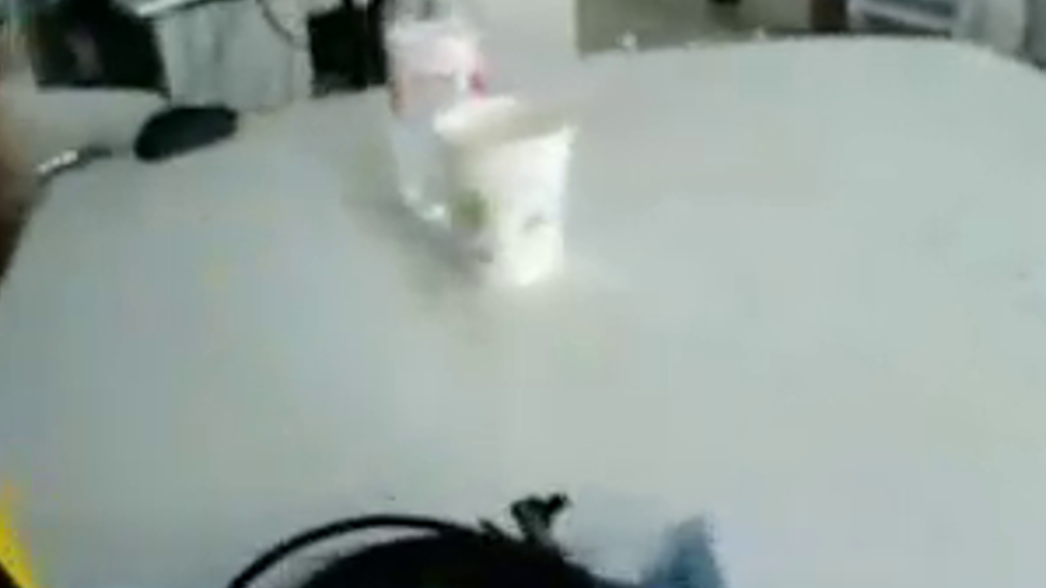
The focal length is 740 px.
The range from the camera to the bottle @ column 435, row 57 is 373 mm.
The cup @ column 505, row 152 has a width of 56 mm.
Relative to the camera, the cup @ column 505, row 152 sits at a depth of 327 mm.
